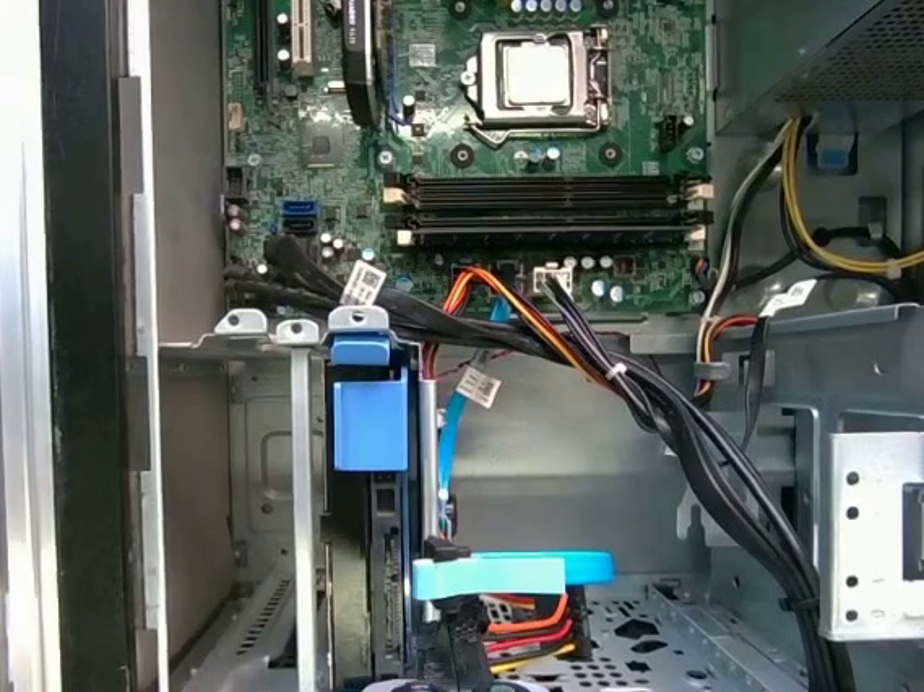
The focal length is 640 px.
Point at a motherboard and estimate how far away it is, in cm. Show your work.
Position in the image: (427, 138)
Opposite edges: (226, 157), (707, 157)
Apparent size = 707 − 226 = 481 px
Physical size ≈ 24.4 cm
Depth = focal length × physical size ÷ apparent size = 640 × 24.4 ÷ 481 = 32.5 cm
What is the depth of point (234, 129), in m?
0.322
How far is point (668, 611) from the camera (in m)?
0.312
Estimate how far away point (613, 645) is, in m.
0.284
